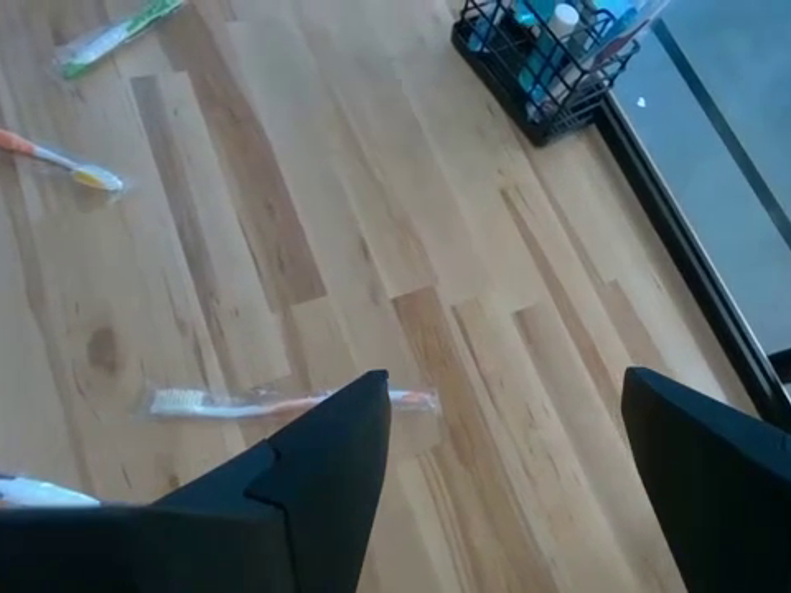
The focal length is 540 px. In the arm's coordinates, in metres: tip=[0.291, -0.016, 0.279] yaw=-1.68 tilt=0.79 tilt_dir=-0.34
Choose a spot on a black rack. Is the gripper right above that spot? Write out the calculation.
Black rack: at (547, 73)
Going straight down, the gripper lands at: (386, 482)
Offset right in the image ≈ 0.119 m
Offset up in the image ≈ 0.349 m
Image right, in the arm's axes = (cos(yaw), sin(yaw)) = (cos(-1.68), sin(-1.68)) = (-0.109, -0.994)
Image up, in the arm's axes = (-sin(yaw), cos(yaw)) = (0.994, -0.109)
Move = offset right × image right + offset up × image up = 0.119 × (-0.109, -0.994) + 0.349 × (0.994, -0.109) = (0.334, -0.156) m
Target = tip + move = (0.291, -0.016) + (0.334, -0.156) = (0.625, -0.172) m
Distance to move = √(0.334² + (-0.156)²) = 0.369 m
Lined up (within 0.02 m)? 0.369 ≥ 0.02, so no
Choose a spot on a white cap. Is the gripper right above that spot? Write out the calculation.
White cap: at (562, 23)
Going straight down, the gripper lands at: (386, 482)
Offset right in the image ≈ 0.119 m
Offset up in the image ≈ 0.367 m
Image right, in the arm's axes = (cos(yaw), sin(yaw)) = (cos(-1.68), sin(-1.68)) = (-0.109, -0.994)
Image up, in the arm's axes = (-sin(yaw), cos(yaw)) = (0.994, -0.109)
Move = offset right × image right + offset up × image up = 0.119 × (-0.109, -0.994) + 0.367 × (0.994, -0.109) = (0.352, -0.158) m
Target = tip + move = (0.291, -0.016) + (0.352, -0.158) = (0.643, -0.174) m
Distance to move = √(0.352² + (-0.158)²) = 0.386 m
Lined up (within 0.02 m)? 0.386 ≥ 0.02, so no
